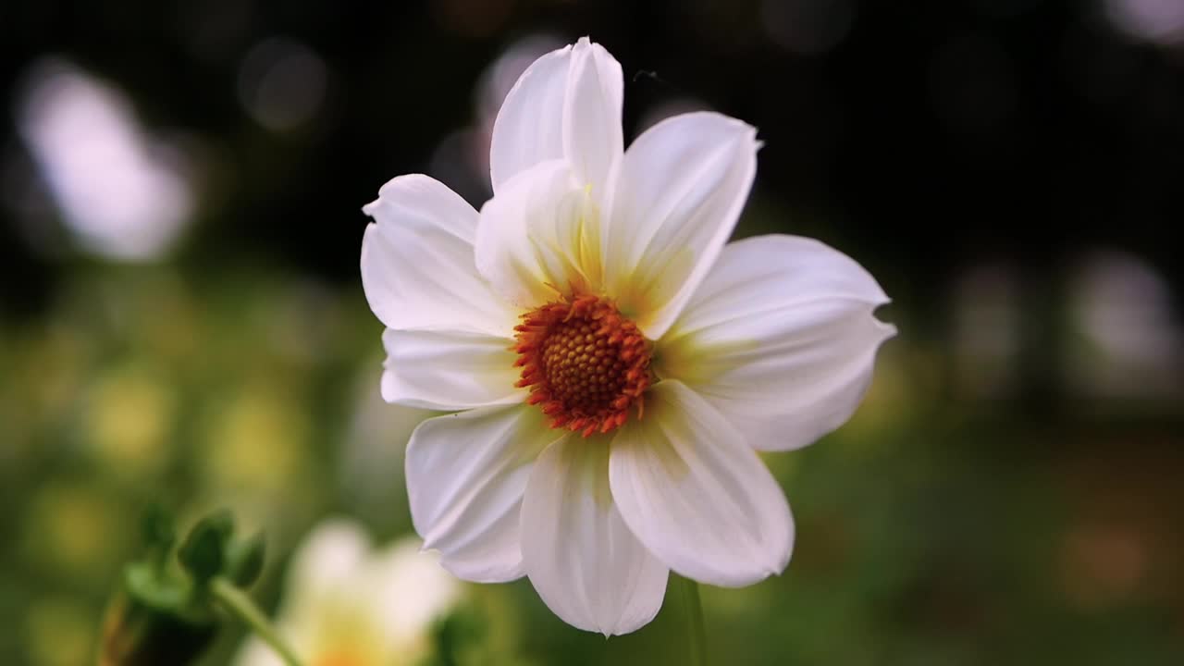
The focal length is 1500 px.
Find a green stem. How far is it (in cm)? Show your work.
Pixel: (252, 618)
Opposite edges: (212, 580), (301, 665)
Size in pixels = sqrt((301 - 212)^2 + (665 - 580)^2) = 123 px
True size ≈ 2.0 cm
Depth = focal length * true size / size in pixels = 1500 * 2.0 / 123 = 24.4 cm
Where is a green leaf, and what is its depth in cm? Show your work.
Pixel: (207, 547)
Opposite edges: (193, 577), (224, 511)
Size in pixels = sqrt((224 - 193)^2 + (577 - 511)^2) = 73 px
True size ≈ 1.2 cm
Depth = focal length * true size / size in pixels = 1500 * 1.2 / 73 = 24.7 cm
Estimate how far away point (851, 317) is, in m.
0.203
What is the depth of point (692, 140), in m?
0.210
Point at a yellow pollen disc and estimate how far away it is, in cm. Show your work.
Pixel: (583, 363)
Opposite edges: (536, 310), (628, 417)
Size in pixels = sqrt((628 - 536)^2 + (417 - 310)^2) = 141 px
True size ≈ 2.2 cm
Depth = focal length * true size / size in pixels = 1500 * 2.2 / 141 = 23.4 cm
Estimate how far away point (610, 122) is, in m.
0.217
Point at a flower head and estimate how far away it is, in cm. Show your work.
Pixel: (608, 352)
Opposite edges: (550, 54), (655, 612)
Size in pixels = sqrt((655 - 550)^2 + (612 - 54)^2) = 568 px
True size ≈ 8.2 cm
Depth = focal length * true size / size in pixels = 1500 * 8.2 / 568 = 21.7 cm
